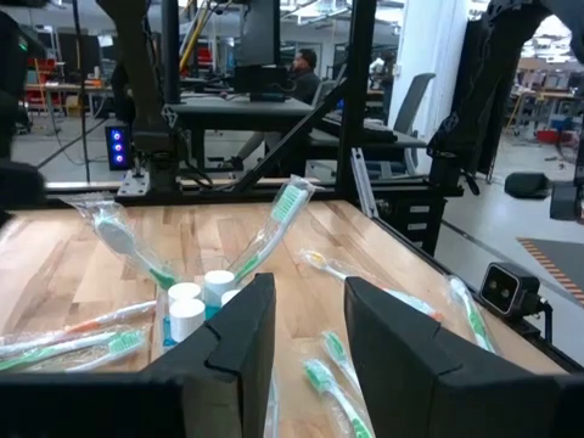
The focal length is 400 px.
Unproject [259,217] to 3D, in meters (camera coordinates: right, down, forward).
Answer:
(-0.057, -0.003, 0.694)

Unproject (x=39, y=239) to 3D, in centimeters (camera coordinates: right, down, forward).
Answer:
(-36.9, 2.9, 55.6)

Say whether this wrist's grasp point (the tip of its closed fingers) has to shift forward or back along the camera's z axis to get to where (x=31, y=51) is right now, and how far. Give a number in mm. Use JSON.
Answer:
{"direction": "forward", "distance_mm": 172}

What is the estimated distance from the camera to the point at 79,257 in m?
0.52

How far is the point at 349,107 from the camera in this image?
0.77m

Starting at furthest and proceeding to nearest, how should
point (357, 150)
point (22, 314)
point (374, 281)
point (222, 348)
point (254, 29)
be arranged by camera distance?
point (254, 29)
point (357, 150)
point (374, 281)
point (22, 314)
point (222, 348)

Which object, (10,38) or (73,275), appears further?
(73,275)

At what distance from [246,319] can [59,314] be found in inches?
16.00

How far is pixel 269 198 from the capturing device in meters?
0.78

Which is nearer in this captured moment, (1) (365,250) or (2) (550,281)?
(1) (365,250)

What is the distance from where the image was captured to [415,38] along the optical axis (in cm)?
320.7

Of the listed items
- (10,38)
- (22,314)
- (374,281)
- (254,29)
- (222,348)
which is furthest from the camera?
(254,29)

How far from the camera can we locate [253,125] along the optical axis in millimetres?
1083

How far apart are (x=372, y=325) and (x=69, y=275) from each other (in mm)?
487

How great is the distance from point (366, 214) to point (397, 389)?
683 mm

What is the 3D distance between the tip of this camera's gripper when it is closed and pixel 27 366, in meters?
0.33

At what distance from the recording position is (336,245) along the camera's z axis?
0.61 meters

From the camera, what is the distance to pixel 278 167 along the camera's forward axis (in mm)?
909

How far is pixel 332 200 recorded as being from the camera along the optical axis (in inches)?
31.94

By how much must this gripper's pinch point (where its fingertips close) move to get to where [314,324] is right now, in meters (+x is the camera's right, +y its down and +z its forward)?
(0.018, 0.090, 0.305)

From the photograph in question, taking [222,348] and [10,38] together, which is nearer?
[222,348]

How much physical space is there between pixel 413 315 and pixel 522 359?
37.1 cm

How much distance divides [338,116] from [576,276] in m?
2.27

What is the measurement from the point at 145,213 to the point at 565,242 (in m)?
3.12

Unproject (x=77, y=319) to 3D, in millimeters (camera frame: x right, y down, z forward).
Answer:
(-221, 103, 393)

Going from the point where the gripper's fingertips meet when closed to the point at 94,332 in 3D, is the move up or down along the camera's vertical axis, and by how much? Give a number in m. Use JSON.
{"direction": "down", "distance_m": 0.091}

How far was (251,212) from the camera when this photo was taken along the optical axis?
2.332 ft
